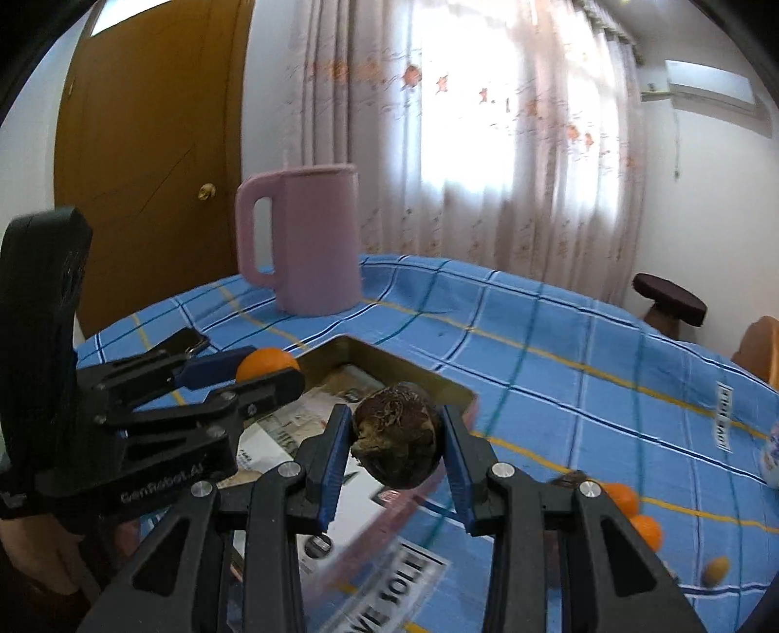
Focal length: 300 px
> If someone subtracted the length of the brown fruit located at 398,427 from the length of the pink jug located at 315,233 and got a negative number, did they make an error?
yes
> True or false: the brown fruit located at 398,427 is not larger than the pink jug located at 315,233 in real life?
true
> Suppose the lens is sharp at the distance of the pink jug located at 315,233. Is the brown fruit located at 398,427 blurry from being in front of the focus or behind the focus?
in front of the focus
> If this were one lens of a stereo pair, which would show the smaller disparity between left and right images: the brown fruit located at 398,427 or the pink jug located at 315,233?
the pink jug
